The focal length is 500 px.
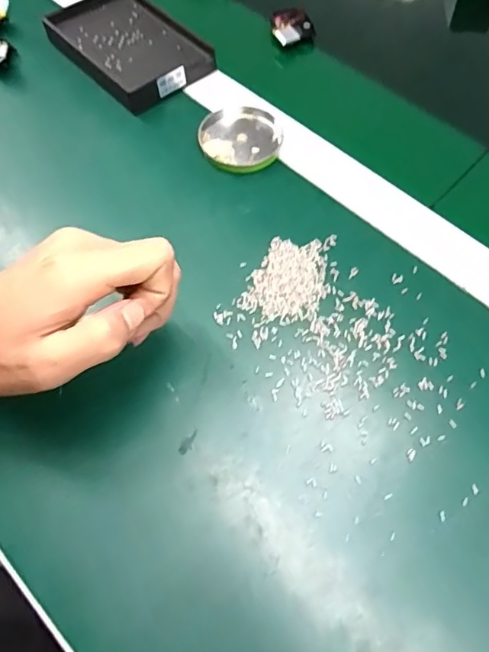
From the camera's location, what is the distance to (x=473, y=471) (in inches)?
11.04

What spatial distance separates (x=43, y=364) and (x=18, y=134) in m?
0.264

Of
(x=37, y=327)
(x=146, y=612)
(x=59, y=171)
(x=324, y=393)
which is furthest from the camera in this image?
(x=59, y=171)

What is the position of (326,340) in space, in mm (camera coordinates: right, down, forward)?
(53, 8, 318)

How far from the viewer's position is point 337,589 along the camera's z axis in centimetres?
26.2

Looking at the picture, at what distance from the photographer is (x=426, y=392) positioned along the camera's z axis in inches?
11.82

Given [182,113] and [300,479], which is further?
[182,113]

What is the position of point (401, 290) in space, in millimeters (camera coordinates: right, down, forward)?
(107, -24, 330)

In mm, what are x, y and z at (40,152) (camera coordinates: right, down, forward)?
(-158, -137, 398)

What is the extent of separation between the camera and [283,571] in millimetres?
267

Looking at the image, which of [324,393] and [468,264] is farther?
[468,264]

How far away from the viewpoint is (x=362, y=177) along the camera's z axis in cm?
37.7

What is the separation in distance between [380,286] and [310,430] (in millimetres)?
109

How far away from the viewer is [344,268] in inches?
13.34

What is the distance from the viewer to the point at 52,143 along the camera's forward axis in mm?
400

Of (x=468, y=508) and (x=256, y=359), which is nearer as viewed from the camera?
(x=468, y=508)

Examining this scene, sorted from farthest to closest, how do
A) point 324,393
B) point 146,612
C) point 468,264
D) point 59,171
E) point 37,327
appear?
1. point 59,171
2. point 468,264
3. point 324,393
4. point 146,612
5. point 37,327

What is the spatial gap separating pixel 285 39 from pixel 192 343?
30.9cm

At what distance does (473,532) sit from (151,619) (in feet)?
0.558

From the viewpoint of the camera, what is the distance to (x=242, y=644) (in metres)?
0.257

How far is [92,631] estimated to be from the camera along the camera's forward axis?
266mm

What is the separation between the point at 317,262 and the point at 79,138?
21.7 centimetres

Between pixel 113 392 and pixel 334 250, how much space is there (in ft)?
0.562
